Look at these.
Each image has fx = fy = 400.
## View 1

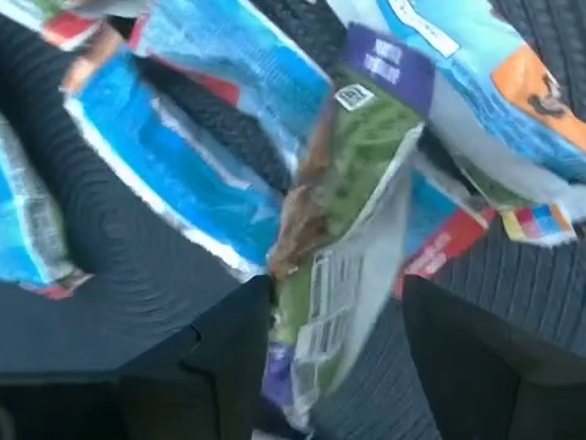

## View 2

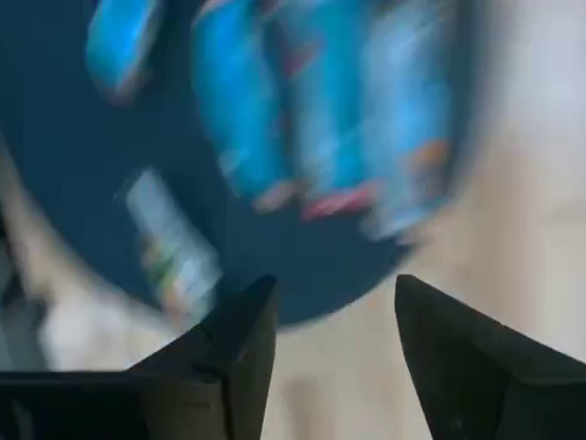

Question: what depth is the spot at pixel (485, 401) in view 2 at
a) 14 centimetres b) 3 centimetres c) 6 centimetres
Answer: c)

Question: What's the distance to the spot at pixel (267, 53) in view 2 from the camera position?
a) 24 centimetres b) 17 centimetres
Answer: a)

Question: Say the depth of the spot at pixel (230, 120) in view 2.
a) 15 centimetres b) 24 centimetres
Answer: b)

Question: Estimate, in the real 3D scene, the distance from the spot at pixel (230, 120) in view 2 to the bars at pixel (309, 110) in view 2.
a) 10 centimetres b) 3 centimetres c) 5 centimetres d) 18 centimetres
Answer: c)

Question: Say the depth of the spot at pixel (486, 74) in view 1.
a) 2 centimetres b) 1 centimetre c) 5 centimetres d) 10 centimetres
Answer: d)

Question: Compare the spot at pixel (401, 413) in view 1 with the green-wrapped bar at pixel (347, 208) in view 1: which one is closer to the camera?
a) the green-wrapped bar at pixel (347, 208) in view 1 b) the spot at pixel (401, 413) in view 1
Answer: a)

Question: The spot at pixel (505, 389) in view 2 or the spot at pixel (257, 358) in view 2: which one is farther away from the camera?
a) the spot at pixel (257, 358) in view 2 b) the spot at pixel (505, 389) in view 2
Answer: a)

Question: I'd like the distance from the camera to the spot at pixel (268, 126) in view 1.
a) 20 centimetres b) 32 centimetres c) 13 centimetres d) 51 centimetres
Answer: c)

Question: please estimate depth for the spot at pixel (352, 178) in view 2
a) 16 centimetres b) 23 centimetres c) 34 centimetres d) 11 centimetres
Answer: b)

